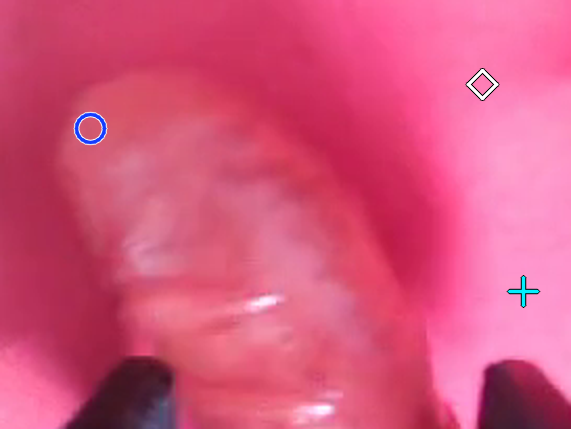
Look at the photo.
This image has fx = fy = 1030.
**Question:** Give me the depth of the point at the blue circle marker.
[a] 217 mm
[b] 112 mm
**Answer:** b

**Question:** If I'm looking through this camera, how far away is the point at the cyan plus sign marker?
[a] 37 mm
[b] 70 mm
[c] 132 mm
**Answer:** c

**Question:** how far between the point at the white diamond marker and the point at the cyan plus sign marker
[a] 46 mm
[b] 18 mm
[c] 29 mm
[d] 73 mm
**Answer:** c

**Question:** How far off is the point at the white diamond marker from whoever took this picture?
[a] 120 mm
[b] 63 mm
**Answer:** a

